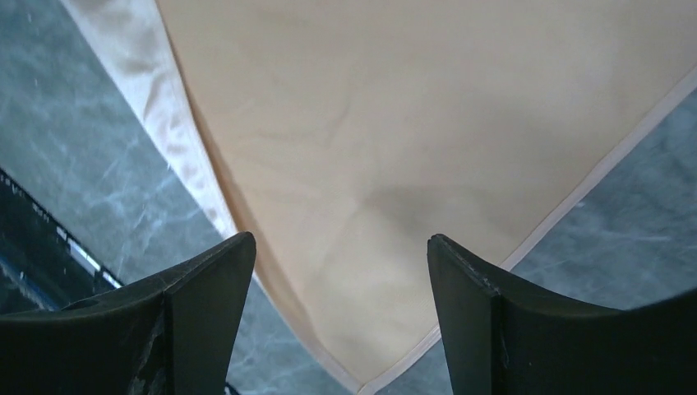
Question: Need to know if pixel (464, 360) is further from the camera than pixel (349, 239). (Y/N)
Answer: N.

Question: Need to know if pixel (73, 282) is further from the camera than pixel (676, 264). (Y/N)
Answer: Y.

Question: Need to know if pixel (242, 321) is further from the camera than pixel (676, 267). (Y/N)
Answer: Y.

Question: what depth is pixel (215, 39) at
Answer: About 22.4 centimeters.

